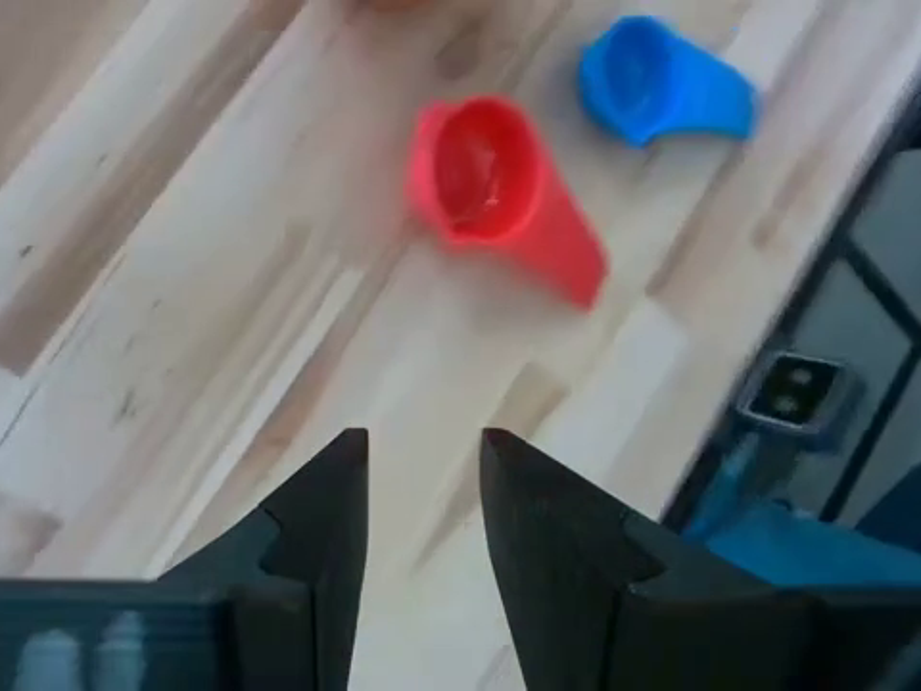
<question>Moving the blue cup @ 661,89 only sideways to close the gap with the red cup @ 490,192, does it go right or left?</question>
<answer>left</answer>
<question>If this photo were rotated 90 degrees clockwise, would the blue cup @ 661,89 be below or above the red cup @ 490,192?</question>
<answer>below</answer>
